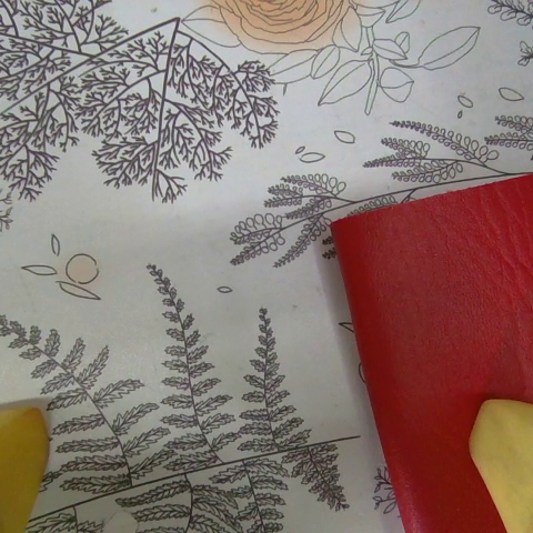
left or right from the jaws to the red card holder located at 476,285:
Right.
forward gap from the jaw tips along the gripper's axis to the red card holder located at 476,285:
0.5in.
